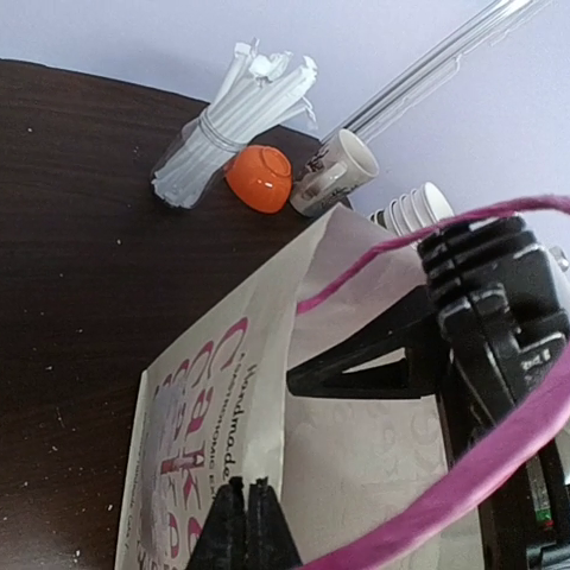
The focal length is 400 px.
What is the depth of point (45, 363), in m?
0.32
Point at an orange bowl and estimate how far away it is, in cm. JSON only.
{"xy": [259, 175], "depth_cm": 55.3}
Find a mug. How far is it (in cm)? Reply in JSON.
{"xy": [343, 165], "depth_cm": 54.4}
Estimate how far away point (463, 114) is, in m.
0.64
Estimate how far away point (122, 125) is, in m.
0.49
